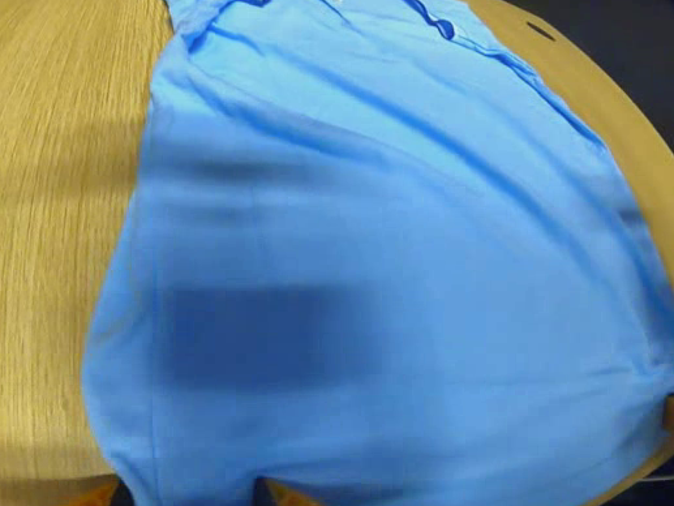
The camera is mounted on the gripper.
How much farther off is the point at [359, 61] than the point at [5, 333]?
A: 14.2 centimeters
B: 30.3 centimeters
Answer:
A
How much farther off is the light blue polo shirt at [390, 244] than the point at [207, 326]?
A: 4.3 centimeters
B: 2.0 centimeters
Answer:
A
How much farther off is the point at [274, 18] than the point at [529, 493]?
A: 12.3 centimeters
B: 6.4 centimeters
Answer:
A
